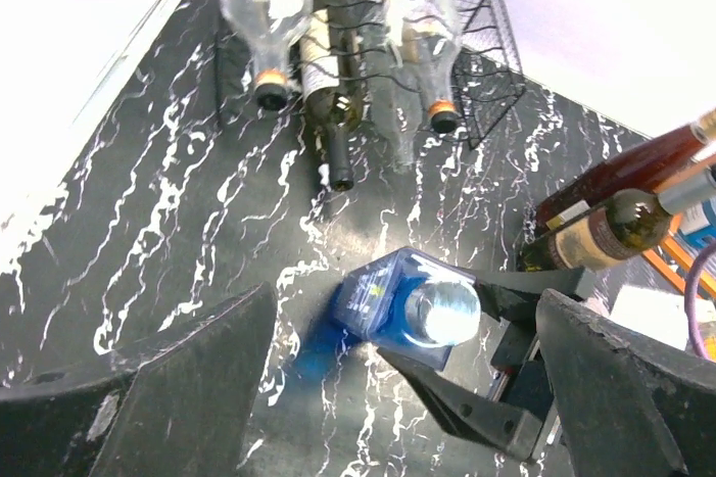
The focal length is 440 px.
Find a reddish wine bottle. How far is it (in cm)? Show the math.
Location: (641, 165)
Edge pixels: (642, 143), (661, 181)
Apparent size = √((661 − 642)² + (181 − 143)²) = 42 px
Real size ≈ 5.1 cm
Depth = focal length × real size / apparent size = 440 × 5.1 / 42 = 53.4 cm
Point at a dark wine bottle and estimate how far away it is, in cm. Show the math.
Location: (623, 227)
Edge pixels: (617, 192), (646, 249)
Apparent size = √((646 − 617)² + (249 − 192)²) = 64 px
Real size ≈ 7.0 cm
Depth = focal length × real size / apparent size = 440 × 7.0 / 64 = 48.1 cm
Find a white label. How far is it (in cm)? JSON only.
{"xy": [320, 70], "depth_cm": 52.9}
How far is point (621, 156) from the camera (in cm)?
55.0
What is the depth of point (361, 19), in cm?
58.4
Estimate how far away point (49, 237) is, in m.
0.429
